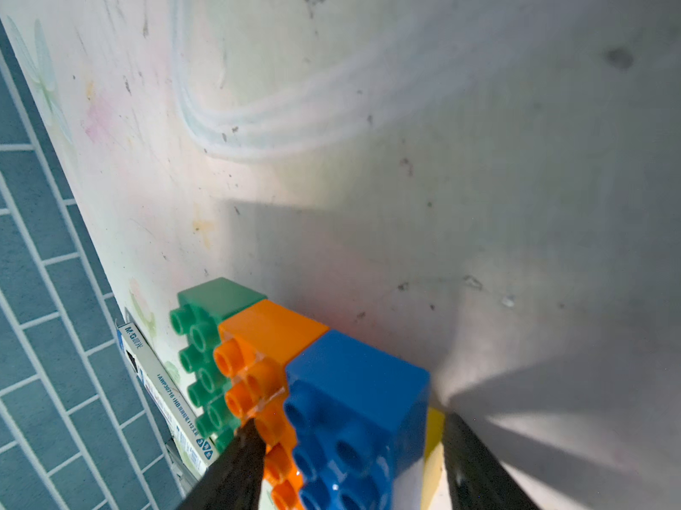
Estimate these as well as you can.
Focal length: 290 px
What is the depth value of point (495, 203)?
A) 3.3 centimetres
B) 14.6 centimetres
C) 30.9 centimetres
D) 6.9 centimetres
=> D) 6.9 centimetres
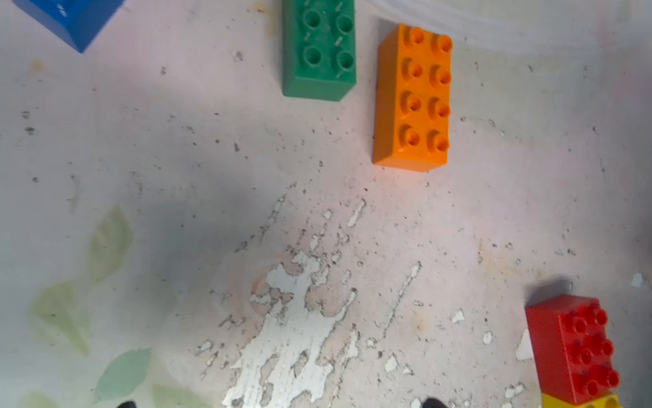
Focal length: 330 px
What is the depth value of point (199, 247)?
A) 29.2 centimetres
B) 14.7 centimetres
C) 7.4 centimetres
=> B) 14.7 centimetres
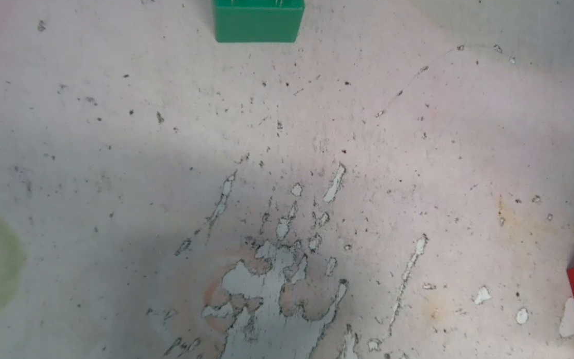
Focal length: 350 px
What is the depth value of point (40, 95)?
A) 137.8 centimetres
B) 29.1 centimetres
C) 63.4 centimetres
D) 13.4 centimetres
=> D) 13.4 centimetres
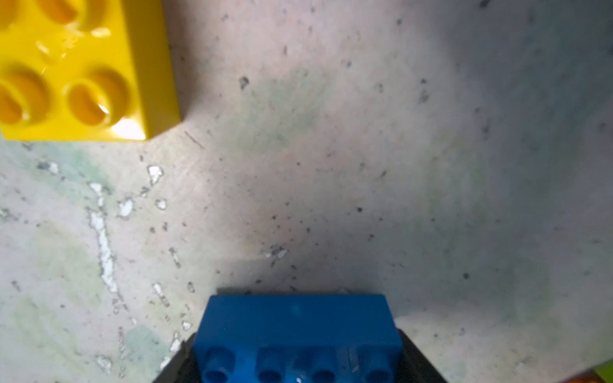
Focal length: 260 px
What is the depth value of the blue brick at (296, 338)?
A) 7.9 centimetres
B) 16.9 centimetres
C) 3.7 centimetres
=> A) 7.9 centimetres
